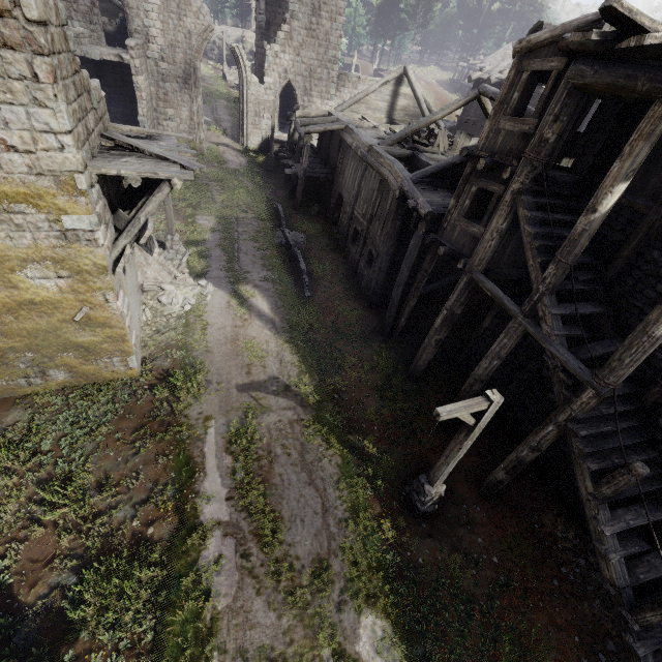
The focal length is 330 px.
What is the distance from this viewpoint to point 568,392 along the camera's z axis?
7531 millimetres

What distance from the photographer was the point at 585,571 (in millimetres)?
8789

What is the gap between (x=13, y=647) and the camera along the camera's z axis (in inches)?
253

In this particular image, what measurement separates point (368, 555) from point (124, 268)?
1114 centimetres

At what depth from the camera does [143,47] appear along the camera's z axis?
22594mm

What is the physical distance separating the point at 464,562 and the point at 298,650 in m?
4.64

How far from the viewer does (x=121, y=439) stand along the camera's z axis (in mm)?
9633

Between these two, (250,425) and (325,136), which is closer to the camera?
(250,425)

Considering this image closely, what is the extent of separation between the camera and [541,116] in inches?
325

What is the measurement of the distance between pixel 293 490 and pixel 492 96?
58.9ft

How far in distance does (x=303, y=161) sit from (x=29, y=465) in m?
19.4

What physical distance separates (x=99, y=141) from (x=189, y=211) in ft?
35.2

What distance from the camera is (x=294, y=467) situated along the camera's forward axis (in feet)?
31.9

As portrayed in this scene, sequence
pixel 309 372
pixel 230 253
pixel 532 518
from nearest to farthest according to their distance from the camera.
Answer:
pixel 532 518
pixel 309 372
pixel 230 253

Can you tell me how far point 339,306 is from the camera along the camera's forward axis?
1605 centimetres

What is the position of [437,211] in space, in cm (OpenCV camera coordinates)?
(392, -441, 1223)

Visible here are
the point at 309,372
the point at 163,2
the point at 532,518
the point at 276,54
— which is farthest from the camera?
the point at 276,54

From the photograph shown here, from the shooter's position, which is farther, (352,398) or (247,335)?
(247,335)

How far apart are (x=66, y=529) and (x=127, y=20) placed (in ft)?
98.8

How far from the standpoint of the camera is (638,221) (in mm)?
8078

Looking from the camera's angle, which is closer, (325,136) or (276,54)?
(325,136)

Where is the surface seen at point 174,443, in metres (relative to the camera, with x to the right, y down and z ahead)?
(-4.62, 3.31, 9.75)

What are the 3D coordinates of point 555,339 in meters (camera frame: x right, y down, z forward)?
(5.35, 0.21, 7.87)
